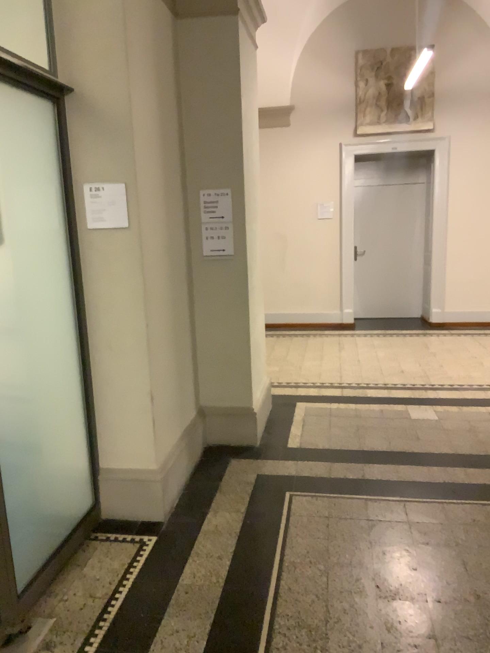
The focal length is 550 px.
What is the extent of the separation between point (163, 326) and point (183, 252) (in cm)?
65

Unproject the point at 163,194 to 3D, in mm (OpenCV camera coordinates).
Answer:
(-460, -716, 3117)

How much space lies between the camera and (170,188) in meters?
3.32

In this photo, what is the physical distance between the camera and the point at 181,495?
3.11 meters

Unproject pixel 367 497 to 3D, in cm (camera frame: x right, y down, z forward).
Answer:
(68, 98, 302)

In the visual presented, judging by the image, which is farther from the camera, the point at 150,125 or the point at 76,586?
the point at 150,125

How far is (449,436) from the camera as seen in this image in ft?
12.4

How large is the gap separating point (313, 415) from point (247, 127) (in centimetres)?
219

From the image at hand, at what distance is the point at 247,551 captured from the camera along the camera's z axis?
8.44 ft

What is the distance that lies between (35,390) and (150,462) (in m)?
0.81

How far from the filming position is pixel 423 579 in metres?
2.34

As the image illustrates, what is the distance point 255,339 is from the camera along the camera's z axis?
3803mm

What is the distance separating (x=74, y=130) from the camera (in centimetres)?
260

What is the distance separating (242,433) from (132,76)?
2329 millimetres

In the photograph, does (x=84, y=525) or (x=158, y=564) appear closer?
(x=158, y=564)

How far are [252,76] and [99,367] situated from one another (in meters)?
2.33

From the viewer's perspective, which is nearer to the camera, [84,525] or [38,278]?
[38,278]

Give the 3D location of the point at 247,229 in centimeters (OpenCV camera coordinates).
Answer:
(2, -62, 377)

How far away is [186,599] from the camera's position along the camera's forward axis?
7.45 ft

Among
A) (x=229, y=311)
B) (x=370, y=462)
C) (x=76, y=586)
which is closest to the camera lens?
(x=76, y=586)

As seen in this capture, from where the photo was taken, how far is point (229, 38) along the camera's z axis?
10.9 feet

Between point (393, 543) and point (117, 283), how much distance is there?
6.00 ft

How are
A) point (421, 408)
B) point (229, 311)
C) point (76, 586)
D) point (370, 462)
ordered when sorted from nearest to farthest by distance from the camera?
point (76, 586)
point (370, 462)
point (229, 311)
point (421, 408)
